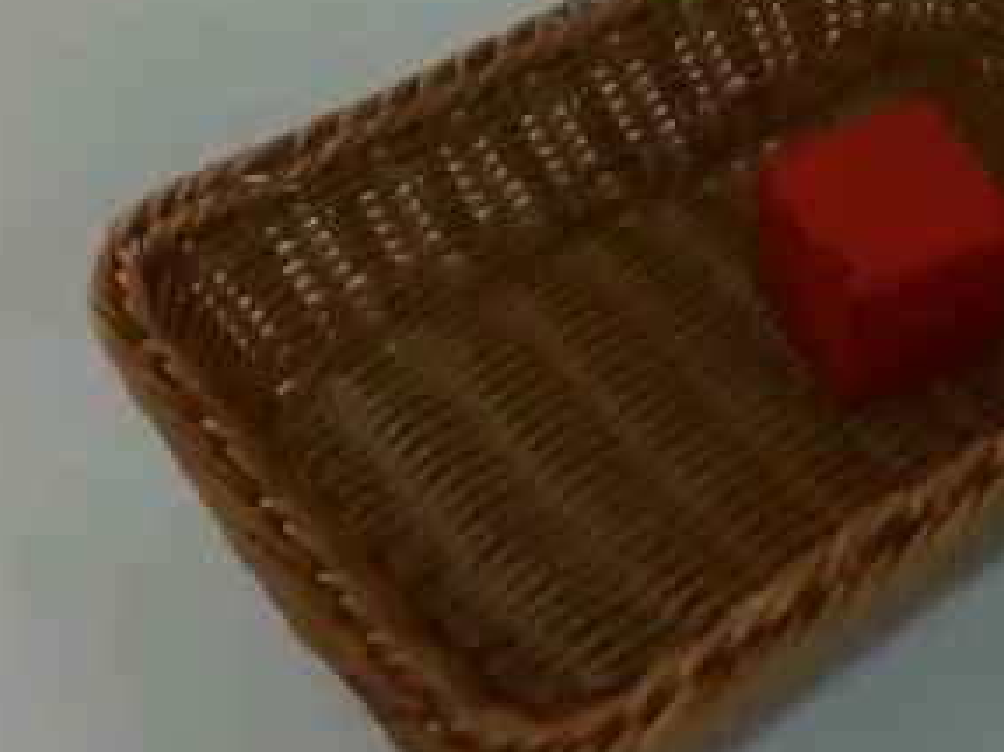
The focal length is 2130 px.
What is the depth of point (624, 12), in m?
0.56
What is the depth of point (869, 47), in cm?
61.4
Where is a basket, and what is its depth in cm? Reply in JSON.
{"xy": [449, 341], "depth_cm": 55.6}
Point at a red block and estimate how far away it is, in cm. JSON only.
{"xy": [886, 232], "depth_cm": 50.7}
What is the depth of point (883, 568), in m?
0.46
